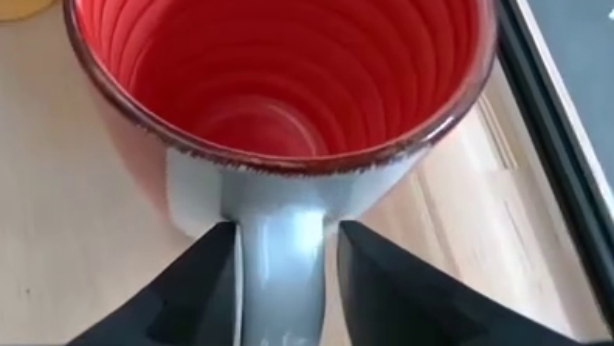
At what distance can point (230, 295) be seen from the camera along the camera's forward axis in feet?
0.278

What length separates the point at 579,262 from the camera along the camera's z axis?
1.199 ft

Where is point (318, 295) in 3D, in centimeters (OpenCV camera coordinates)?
(0.2, 2.4, 10.2)

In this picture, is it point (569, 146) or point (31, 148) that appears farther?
point (569, 146)

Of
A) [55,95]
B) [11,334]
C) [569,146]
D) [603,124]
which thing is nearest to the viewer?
[11,334]

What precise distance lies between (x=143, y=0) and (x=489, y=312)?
0.375ft

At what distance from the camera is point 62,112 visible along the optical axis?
13.12 inches

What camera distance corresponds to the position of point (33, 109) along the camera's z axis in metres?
0.330

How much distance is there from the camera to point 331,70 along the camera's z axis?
168 millimetres

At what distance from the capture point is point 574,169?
37.9 cm

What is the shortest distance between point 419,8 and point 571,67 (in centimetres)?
156.0

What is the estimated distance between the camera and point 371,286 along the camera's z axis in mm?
86

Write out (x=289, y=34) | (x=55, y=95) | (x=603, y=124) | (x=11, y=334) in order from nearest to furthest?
(x=289, y=34) → (x=11, y=334) → (x=55, y=95) → (x=603, y=124)

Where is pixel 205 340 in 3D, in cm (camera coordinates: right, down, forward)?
(-1.3, 2.2, 6.5)

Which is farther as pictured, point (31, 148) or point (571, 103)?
point (571, 103)

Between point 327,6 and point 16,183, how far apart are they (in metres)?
0.263

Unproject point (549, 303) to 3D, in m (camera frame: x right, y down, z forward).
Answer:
(0.158, 0.085, 0.353)

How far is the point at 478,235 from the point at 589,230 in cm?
7.6

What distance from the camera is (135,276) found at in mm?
312

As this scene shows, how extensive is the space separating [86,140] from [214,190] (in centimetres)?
27.2

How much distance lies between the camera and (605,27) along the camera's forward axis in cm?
156.2

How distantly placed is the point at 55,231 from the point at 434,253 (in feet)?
0.822

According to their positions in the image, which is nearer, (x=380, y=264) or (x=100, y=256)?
(x=380, y=264)
